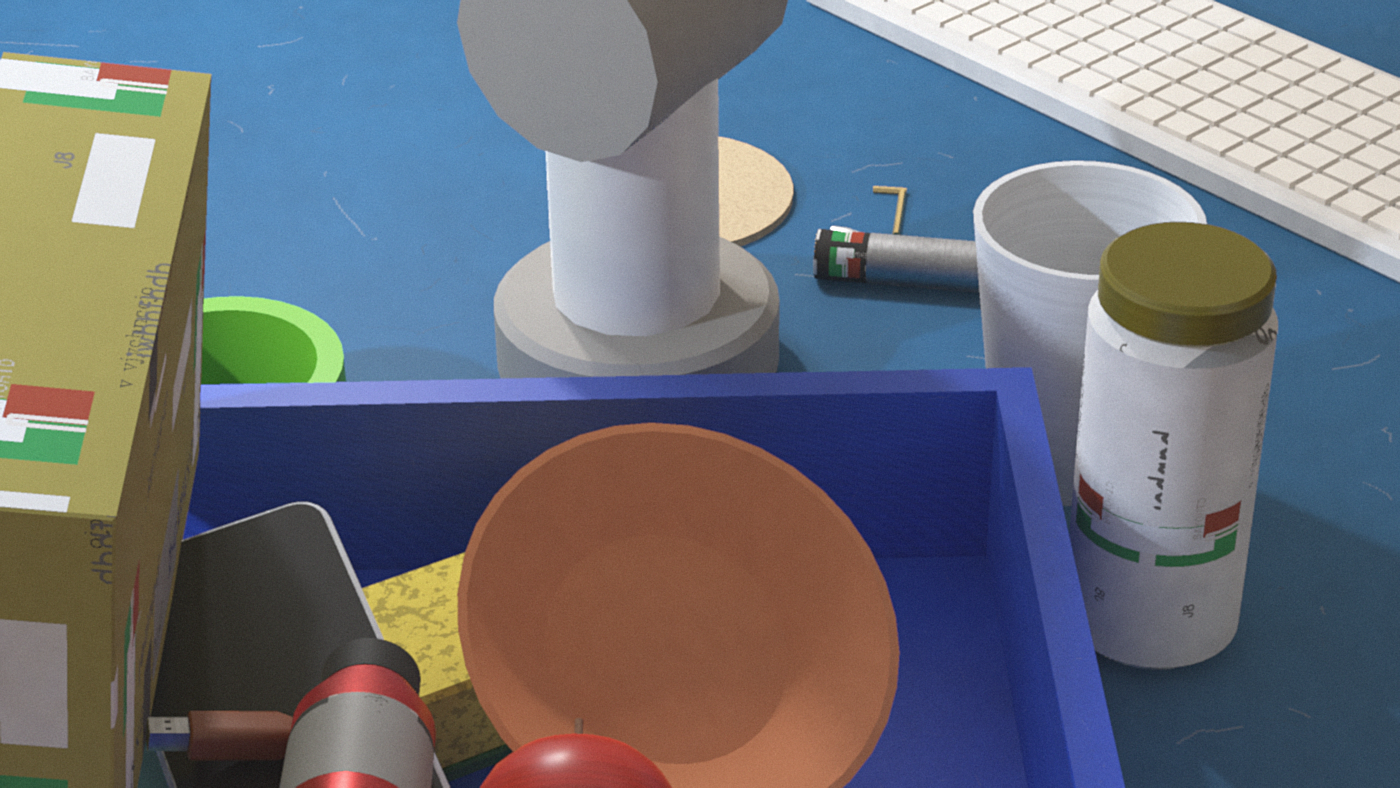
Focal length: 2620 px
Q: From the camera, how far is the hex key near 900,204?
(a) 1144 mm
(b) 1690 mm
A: (a) 1144 mm
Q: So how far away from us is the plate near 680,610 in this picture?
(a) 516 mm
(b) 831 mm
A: (b) 831 mm
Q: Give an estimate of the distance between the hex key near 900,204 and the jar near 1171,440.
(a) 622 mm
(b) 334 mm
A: (b) 334 mm
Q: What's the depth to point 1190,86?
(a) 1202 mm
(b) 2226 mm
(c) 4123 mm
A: (a) 1202 mm
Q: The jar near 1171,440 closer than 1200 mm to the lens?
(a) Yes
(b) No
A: (a) Yes
